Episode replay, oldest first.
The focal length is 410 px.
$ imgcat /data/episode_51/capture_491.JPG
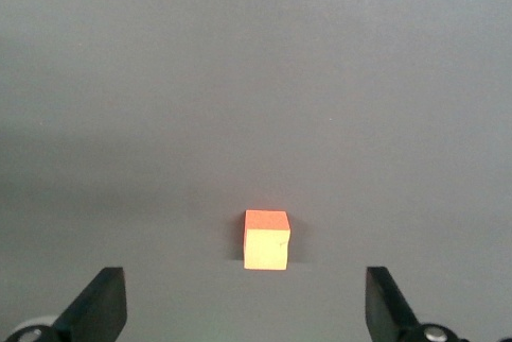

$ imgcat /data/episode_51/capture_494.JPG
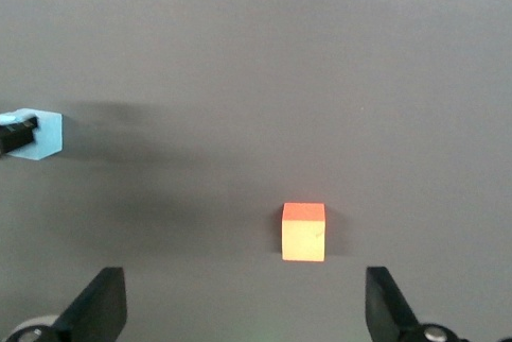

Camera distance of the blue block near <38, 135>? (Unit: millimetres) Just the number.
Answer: 586
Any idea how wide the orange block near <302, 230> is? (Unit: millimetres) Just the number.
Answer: 61
